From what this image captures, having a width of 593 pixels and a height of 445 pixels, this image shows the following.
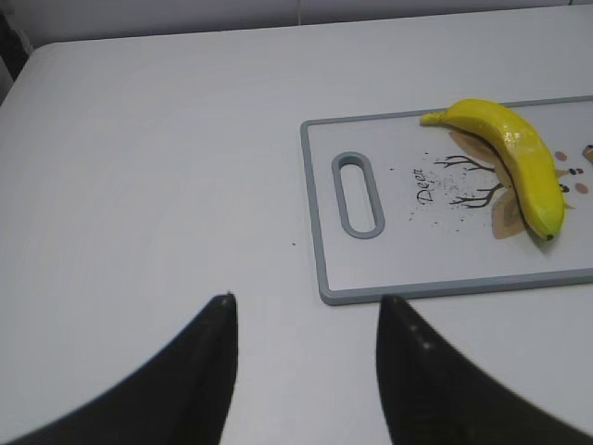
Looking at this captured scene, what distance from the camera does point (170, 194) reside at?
459 millimetres

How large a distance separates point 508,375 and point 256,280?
206 mm

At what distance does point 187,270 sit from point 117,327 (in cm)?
7.1

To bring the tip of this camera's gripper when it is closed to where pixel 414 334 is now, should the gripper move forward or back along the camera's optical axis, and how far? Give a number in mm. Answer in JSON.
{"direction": "back", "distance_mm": 17}

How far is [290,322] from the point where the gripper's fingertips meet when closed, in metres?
0.252

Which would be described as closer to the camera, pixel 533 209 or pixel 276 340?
pixel 276 340

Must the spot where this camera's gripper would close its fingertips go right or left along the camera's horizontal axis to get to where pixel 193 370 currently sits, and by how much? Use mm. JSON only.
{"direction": "left", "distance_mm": 23}

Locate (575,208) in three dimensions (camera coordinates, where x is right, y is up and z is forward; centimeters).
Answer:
(25.2, 0.0, 41.8)

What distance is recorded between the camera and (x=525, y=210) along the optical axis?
15.65 inches

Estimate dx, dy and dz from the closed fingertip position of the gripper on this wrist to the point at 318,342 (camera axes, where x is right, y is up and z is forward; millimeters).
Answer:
(12, -71, 233)

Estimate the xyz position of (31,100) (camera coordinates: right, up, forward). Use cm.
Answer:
(-33.3, 13.4, 57.2)

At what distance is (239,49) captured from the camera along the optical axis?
24.60 inches

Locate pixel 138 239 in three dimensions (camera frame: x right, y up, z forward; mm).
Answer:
(-150, -29, 424)

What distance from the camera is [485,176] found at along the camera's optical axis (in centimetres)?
44.5

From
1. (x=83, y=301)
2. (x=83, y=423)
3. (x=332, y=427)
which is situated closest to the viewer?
(x=83, y=423)

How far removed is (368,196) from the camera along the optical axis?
44.0 centimetres

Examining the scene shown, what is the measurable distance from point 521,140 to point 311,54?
297 mm

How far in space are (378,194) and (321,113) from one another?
14.3cm

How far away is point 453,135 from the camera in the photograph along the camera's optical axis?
1.587ft

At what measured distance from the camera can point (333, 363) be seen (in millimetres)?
342

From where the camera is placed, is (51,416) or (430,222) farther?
(430,222)

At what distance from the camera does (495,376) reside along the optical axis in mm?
81

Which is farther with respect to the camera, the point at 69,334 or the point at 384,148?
the point at 384,148

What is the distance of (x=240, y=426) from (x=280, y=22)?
22.06 inches

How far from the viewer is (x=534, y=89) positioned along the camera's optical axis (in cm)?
53.8

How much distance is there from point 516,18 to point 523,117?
0.746ft

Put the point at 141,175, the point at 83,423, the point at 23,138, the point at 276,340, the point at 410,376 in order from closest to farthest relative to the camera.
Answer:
1. the point at 83,423
2. the point at 410,376
3. the point at 276,340
4. the point at 141,175
5. the point at 23,138
